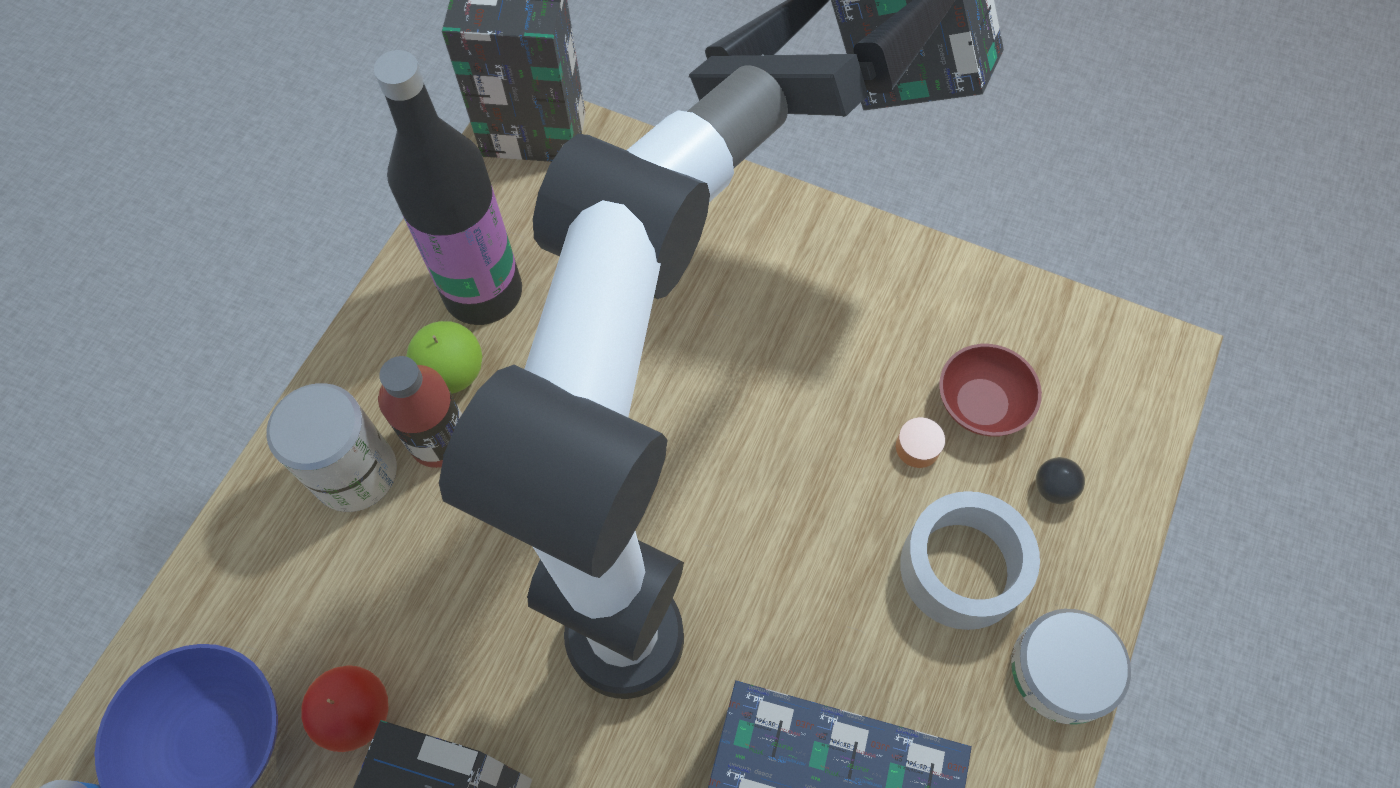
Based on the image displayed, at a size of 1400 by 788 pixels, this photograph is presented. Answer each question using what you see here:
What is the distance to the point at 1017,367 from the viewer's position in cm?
92.6

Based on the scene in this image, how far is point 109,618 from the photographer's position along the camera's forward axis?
176.8 centimetres

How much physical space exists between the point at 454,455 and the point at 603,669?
1.322 feet

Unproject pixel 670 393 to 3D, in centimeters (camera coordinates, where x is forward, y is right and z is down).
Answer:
(94.3, -2.7, 0.0)

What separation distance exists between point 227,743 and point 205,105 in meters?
1.803

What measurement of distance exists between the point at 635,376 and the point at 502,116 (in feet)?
1.849

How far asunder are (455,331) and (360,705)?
318mm

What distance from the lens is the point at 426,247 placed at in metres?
0.863

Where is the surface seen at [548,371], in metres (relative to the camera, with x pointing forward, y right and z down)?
(0.485, -0.070, -0.010)

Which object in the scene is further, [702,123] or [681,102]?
[681,102]

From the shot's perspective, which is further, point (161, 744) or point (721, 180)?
point (161, 744)

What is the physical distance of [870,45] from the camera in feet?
2.045

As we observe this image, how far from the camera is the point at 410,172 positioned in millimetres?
786

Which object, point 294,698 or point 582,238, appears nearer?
point 582,238

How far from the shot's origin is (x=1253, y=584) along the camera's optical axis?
1776 mm

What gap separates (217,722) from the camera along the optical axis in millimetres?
823

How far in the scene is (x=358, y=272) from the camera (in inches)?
80.70
